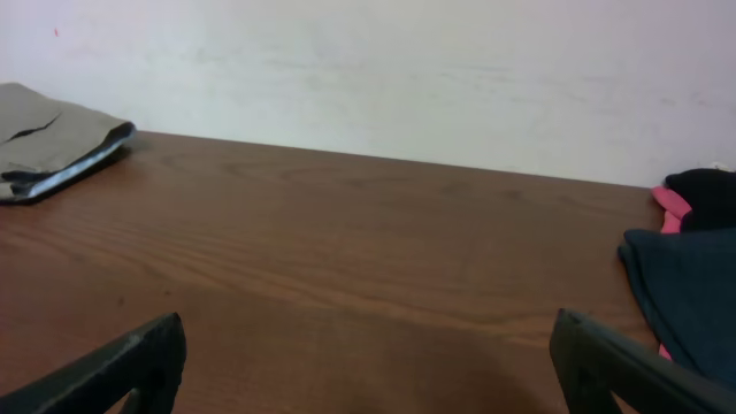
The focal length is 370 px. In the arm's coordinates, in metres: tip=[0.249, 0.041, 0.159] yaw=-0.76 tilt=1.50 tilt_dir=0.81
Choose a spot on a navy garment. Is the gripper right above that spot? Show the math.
Navy garment: pixel (681, 265)
Spot straight below the gripper: below the picture
Gap right in the picture ≈ 0.307 m
Gap up in the picture ≈ 0.226 m
Picture right, in the arm's axes = (cos(yaw), sin(yaw)) = (cos(-0.76), sin(-0.76)) = (0.725, -0.689)
Picture up, in the arm's axes = (-sin(yaw), cos(yaw)) = (0.689, 0.725)
Move = gap right × picture right + gap up × picture up = 0.307 × (0.725, -0.689) + 0.226 × (0.689, 0.725) = (0.378, -0.048) m
Goal = tip + move = (0.249, 0.041) + (0.378, -0.048) = (0.627, -0.007) m
Distance to move = √(0.378² + (-0.048)²) = 0.381 m
Lined up (within 0.02 m)? 0.381 ≥ 0.02, so no
